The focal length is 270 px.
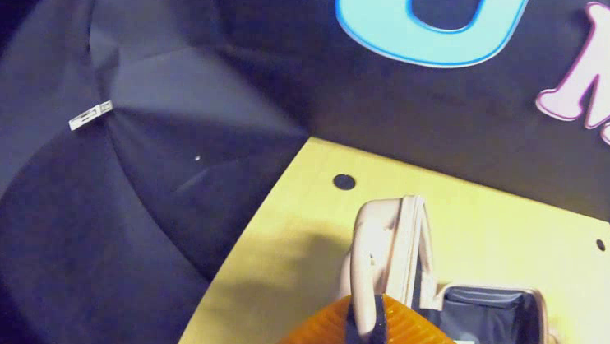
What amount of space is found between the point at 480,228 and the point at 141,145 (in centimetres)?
83.5

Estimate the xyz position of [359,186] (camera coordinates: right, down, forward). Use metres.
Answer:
(0.120, 0.036, 0.571)

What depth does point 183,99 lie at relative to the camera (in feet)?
1.921

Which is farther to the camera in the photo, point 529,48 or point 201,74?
point 201,74

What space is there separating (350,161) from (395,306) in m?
0.540

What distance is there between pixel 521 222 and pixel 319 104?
0.579 meters

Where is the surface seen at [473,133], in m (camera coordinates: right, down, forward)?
(0.302, -0.083, 0.401)

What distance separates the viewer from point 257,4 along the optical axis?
1.224ft

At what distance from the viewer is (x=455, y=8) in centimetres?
20.3

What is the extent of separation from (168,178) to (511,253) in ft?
2.831

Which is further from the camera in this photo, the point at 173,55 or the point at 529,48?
the point at 173,55

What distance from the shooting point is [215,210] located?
1.931ft

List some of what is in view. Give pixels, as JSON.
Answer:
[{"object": "lid", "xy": [413, 247]}]

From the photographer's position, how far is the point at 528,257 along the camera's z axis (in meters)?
0.404

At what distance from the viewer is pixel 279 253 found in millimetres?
450

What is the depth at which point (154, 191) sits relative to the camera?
2.031 ft

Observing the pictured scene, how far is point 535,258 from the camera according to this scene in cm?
39.6
